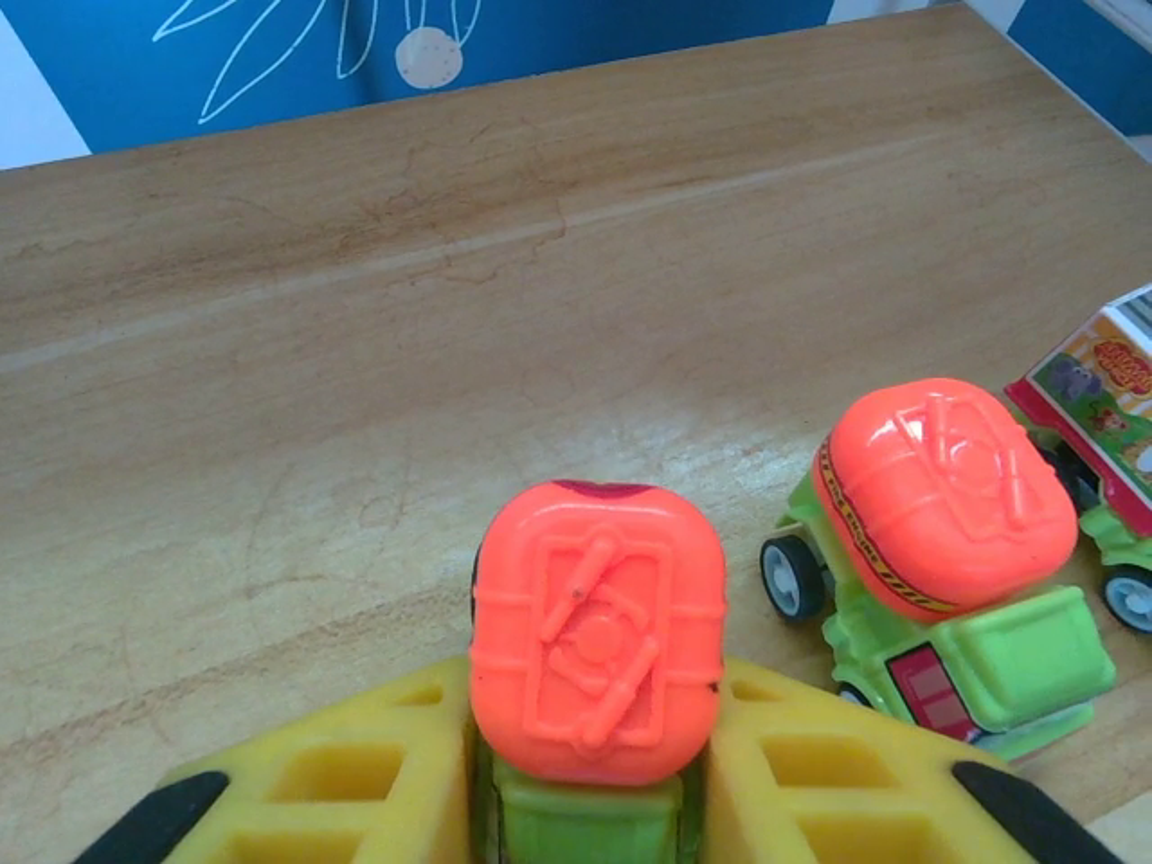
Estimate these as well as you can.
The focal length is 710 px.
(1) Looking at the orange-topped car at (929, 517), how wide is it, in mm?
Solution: 48 mm
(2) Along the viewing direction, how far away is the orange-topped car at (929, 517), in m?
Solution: 0.083 m
